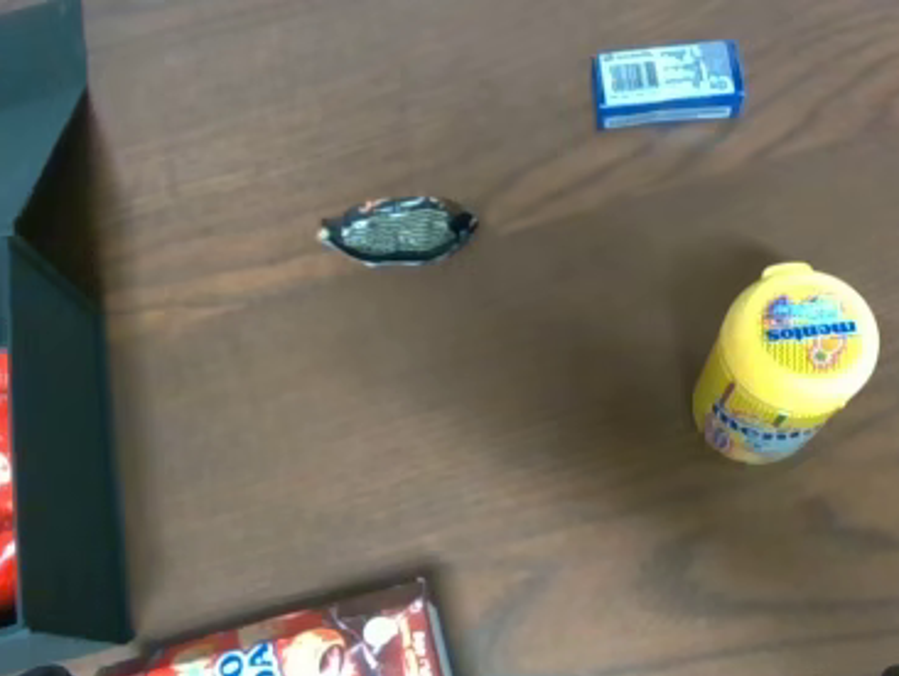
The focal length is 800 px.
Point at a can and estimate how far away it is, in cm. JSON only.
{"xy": [792, 360], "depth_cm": 29.2}
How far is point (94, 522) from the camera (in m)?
0.368
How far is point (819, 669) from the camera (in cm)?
34.2
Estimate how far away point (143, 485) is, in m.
0.398
